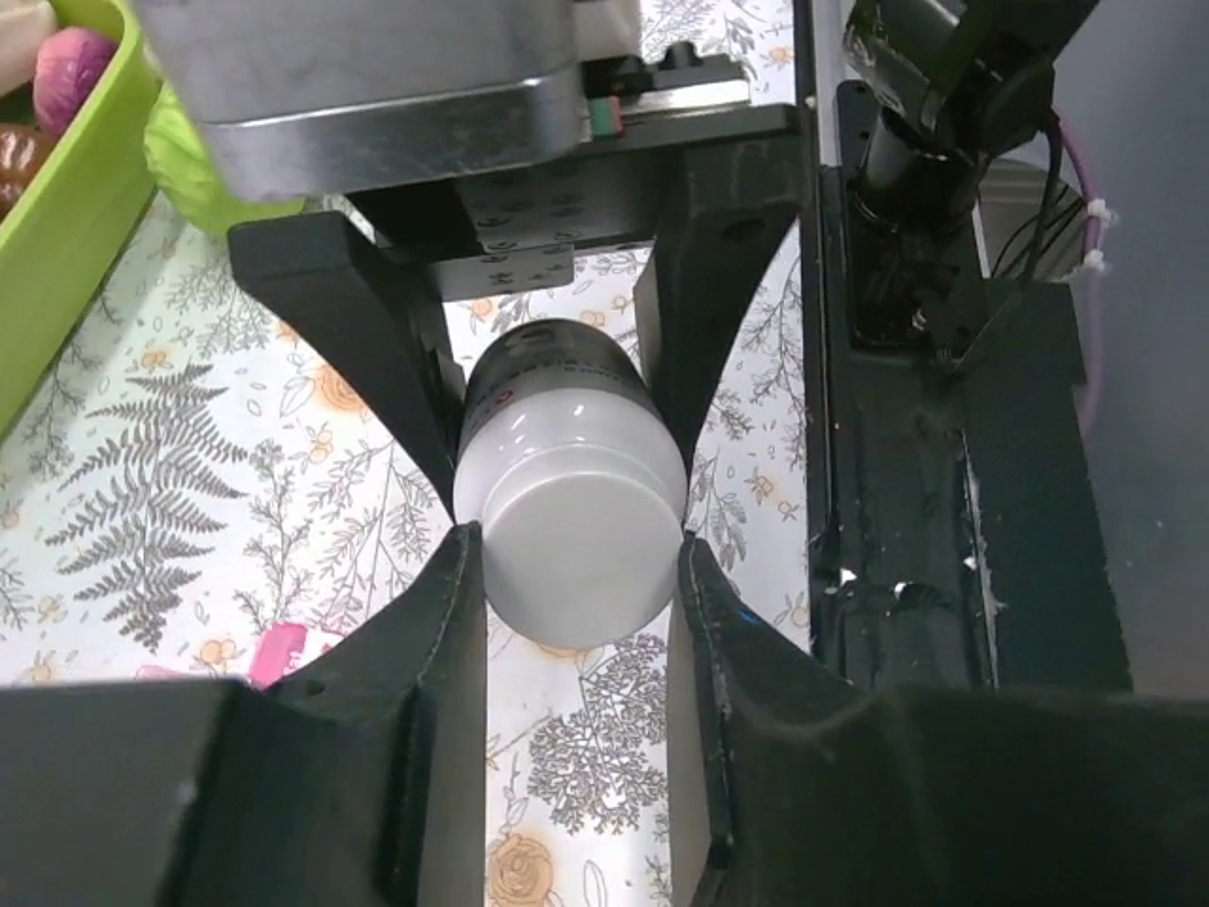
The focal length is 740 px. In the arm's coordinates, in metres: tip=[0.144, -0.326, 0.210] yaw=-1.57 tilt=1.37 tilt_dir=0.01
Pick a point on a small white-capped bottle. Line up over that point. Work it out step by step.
Small white-capped bottle: pixel (573, 480)
Going straight down, the gripper lands at: (582, 549)
Offset right in the picture ≈ -0.001 m
Offset up in the picture ≈ 0.004 m
Picture right, in the arm's axes = (cos(yaw), sin(yaw)) = (cos(-1.57), sin(-1.57)) = (0.001, -1.000)
Picture up, in the arm's axes = (-sin(yaw), cos(yaw)) = (1.000, 0.001)
Move = offset right × picture right + offset up × picture up = -0.001 × (0.001, -1.000) + 0.004 × (1.000, 0.001) = (0.004, 0.001) m
Goal = tip + move = (0.144, -0.326) + (0.004, 0.001) = (0.148, -0.325) m
Length of the move = √(0.004² + 0.001²) = 0.004 m
Lined up before the move (within 0.02 m)? 0.004 < 0.02, so yes
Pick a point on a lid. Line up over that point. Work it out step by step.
Lid: pixel (580, 528)
Going straight down, the gripper lands at: (582, 549)
Offset right in the picture ≈ 0.000 m
Offset up in the picture ≈ -0.002 m
Picture right, in the arm's axes = (cos(yaw), sin(yaw)) = (cos(-1.57), sin(-1.57)) = (0.001, -1.000)
Picture up, in the arm's axes = (-sin(yaw), cos(yaw)) = (1.000, 0.001)
Move = offset right × picture right + offset up × picture up = 0.000 × (0.001, -1.000) + (-0.002) × (1.000, 0.001) = (-0.002, 0.000) m
Goal = tip + move = (0.144, -0.326) + (-0.002, 0.000) = (0.142, -0.326) m
Length of the move = √((-0.002)² + 0.000²) = 0.002 m
Lined up before the move (within 0.02 m)? 0.002 < 0.02, so yes
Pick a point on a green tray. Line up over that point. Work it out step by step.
Green tray: pixel (65, 235)
Going straight down, the gripper lands at: (582, 549)
Offset right in the picture ≈ -0.283 m
Offset up in the picture ≈ 0.232 m
Picture right, in the arm's axes = (cos(yaw), sin(yaw)) = (cos(-1.57), sin(-1.57)) = (0.001, -1.000)
Picture up, in the arm's axes = (-sin(yaw), cos(yaw)) = (1.000, 0.001)
Move = offset right × picture right + offset up × picture up = -0.283 × (0.001, -1.000) + 0.232 × (1.000, 0.001) = (0.232, 0.283) m
Goal = tip + move = (0.144, -0.326) + (0.232, 0.283) = (0.376, -0.043) m
Length of the move = √(0.232² + 0.283²) = 0.366 m
Lined up before the move (within 0.02 m)? 0.366 ≥ 0.02, so no
